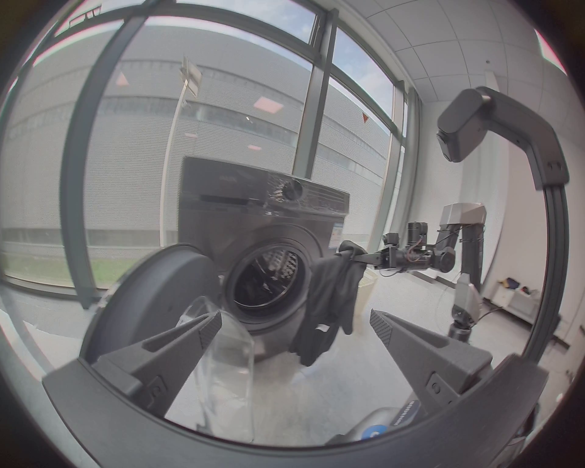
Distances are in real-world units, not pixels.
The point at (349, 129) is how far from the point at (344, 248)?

~147 cm

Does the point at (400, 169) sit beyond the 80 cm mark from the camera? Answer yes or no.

Yes

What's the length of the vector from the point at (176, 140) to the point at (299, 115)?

~90 cm

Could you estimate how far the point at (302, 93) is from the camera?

~102 cm

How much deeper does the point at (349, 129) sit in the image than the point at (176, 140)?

~64 cm

